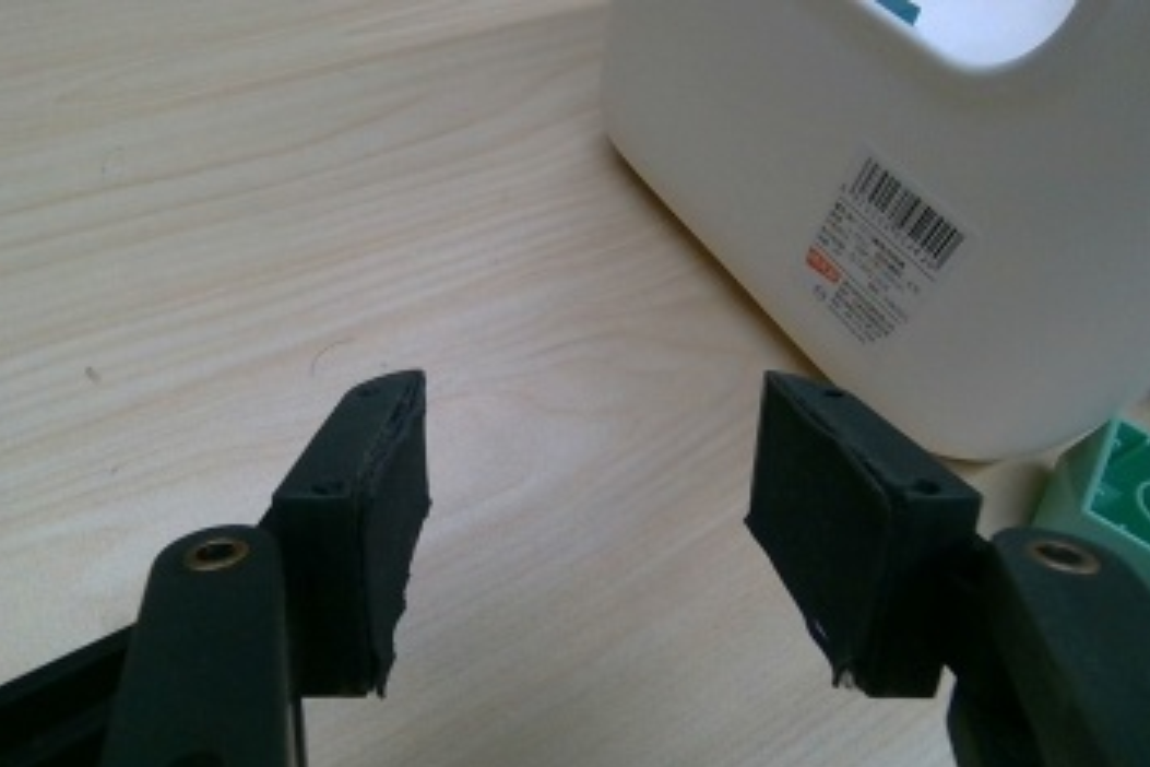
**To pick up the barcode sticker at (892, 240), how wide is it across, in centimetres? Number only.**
2.6

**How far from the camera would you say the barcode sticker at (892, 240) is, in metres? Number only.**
0.140

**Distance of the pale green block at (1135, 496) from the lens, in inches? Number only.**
5.9

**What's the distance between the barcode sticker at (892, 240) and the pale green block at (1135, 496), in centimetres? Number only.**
7.7

